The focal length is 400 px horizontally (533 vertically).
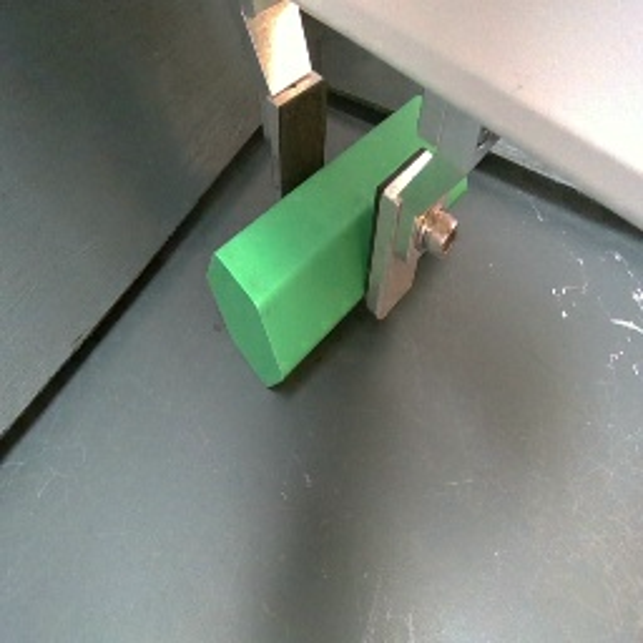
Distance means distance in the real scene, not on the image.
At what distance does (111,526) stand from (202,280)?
0.075 meters

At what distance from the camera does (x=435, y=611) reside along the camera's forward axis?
4.26 inches

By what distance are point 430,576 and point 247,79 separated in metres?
0.177

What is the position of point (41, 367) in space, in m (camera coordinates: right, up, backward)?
(-0.090, -0.011, -0.129)

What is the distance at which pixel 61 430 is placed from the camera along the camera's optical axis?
130 mm

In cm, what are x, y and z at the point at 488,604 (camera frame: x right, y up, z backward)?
(4.9, -5.9, -10.9)

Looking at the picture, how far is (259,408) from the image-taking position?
5.31 inches

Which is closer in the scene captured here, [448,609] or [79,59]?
[448,609]

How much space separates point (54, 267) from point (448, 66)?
130 mm

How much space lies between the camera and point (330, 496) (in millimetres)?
122

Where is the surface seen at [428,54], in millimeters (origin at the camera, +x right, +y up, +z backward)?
(20, 35, -68)

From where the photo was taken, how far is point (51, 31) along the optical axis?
0.438 feet

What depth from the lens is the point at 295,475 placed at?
0.409 feet

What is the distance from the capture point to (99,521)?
4.61 inches

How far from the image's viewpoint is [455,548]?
0.116 meters

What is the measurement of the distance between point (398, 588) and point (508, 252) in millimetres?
117

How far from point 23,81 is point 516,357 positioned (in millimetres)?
185

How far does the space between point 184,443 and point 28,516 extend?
47mm

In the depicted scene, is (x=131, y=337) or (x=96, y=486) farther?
(x=131, y=337)

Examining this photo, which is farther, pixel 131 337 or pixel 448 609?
pixel 131 337

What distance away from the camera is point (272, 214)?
0.136 metres
